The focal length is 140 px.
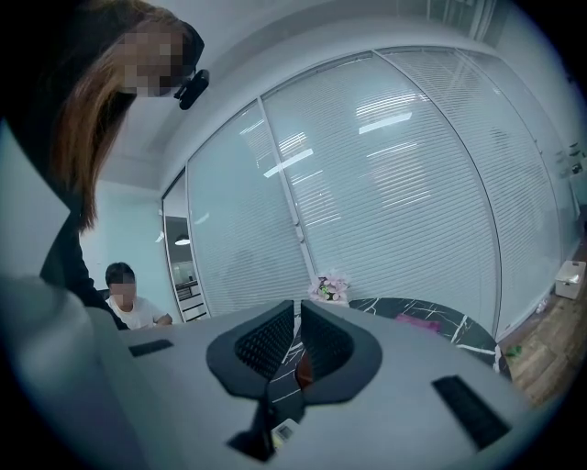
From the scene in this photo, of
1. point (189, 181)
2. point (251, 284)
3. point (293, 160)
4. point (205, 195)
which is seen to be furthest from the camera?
point (189, 181)

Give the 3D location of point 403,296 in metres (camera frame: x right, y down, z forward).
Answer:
(0.536, 0.314, 0.549)

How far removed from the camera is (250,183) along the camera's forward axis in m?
0.90

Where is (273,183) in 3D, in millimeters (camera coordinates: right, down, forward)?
(-132, -316, 830)

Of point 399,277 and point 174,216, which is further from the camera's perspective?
point 174,216

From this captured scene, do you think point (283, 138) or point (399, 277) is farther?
point (283, 138)

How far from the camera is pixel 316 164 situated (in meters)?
0.73

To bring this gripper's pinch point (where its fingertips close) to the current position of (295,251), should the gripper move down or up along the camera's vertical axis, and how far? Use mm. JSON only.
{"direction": "down", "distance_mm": 51}

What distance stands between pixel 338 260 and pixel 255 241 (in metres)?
0.52

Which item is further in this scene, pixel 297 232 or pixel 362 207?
pixel 297 232

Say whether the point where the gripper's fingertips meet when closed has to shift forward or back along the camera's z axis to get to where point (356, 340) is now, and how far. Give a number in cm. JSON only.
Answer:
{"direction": "back", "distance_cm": 5.4}

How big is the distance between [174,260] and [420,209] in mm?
4267

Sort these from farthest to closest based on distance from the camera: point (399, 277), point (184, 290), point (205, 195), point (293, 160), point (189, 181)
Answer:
point (184, 290) > point (189, 181) > point (205, 195) > point (293, 160) > point (399, 277)

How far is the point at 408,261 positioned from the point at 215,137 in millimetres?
1774

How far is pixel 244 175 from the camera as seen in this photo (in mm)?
918

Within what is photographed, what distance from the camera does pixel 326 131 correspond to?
2.319ft

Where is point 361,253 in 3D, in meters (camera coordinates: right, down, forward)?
(0.332, 0.100, 0.646)

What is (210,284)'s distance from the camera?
105.8 cm

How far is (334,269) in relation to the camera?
69.8cm

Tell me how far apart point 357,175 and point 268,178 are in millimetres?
532

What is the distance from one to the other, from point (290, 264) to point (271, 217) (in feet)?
1.01

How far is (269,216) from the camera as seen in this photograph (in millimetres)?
840

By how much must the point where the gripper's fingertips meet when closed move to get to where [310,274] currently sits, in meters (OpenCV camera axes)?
(0.090, 0.168, 0.616)

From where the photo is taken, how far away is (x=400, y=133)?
540mm

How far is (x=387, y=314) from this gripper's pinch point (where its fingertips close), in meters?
0.50

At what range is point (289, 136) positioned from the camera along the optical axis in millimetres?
798

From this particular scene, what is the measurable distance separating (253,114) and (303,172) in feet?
2.49
